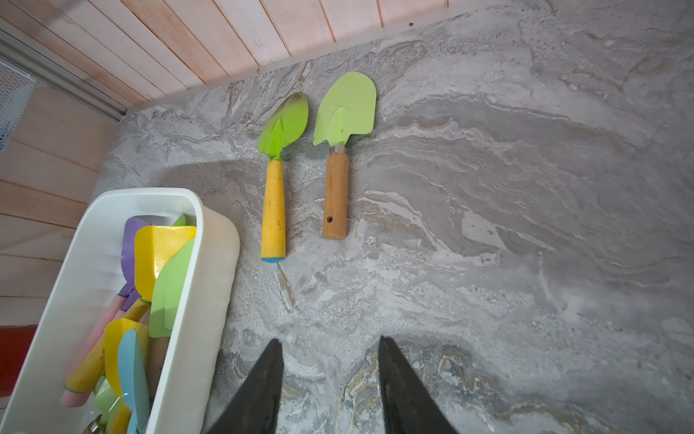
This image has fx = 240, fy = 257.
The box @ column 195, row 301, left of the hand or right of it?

left

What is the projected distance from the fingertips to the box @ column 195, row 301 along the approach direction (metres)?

0.095 metres

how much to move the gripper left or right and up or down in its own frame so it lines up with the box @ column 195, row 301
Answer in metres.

left: 0.122 metres; down: 0.070 metres

